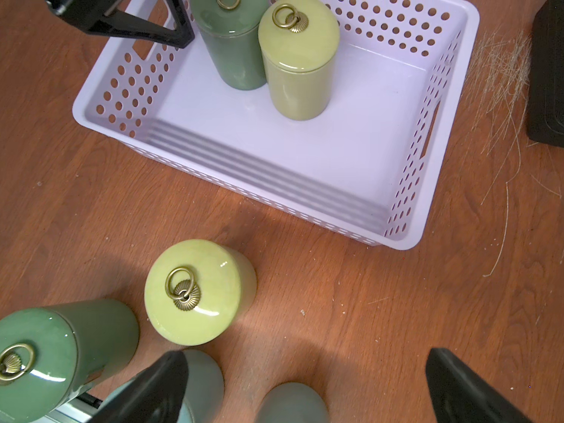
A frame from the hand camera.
Prompt: Of the two objects the tea canister at [201, 285] and the green canister at [50, 351], which is at the greater distance from the gripper's fingertips?
1) the tea canister
2) the green canister
Response: 2

Prompt: Does the round yellow-green lid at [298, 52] appear to the left of the jaws?
1) Yes
2) No
Response: 1

Prompt: Choose right or left: where are the gripper jaws relative to the basket at [346, 169] in the photo?
1) left
2) right
Response: 1

Prompt: is the green canister at [50, 351] closer to the camera than the basket at [346, 169] or farther? choose one please
1) farther
2) closer
Response: 2

Prompt: Should the round yellow-green lid go down or up in the frame in order to reach the green canister at [50, 351]?
1) up
2) down
Response: 2

Prompt: The green canister at [50, 351] is the goal: which vertical direction on screen gets the basket at [346, 169] there?
1) down
2) up
Response: 1

